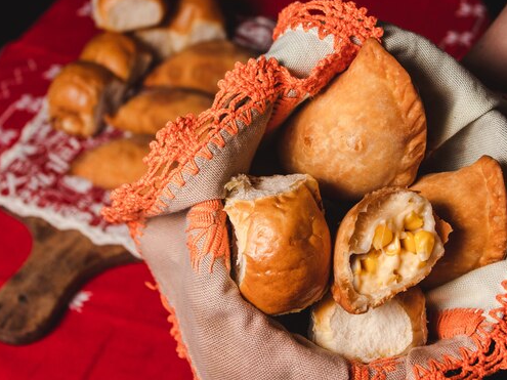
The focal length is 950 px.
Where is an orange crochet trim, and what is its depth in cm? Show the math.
Location: (240, 108)
Edges: (107, 218), (365, 9)
Span in pixels = √((365 − 107)² + (218 − 9)²) = 332 px
True span ≈ 21.8 cm
Depth = focal length × true span ÷ span in pixels = 950 × 21.8 ÷ 332 = 62.4 cm
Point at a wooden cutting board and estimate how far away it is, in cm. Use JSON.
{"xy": [47, 282], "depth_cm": 81.4}
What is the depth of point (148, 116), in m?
0.90
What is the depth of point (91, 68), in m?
0.93
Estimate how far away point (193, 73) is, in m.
0.93
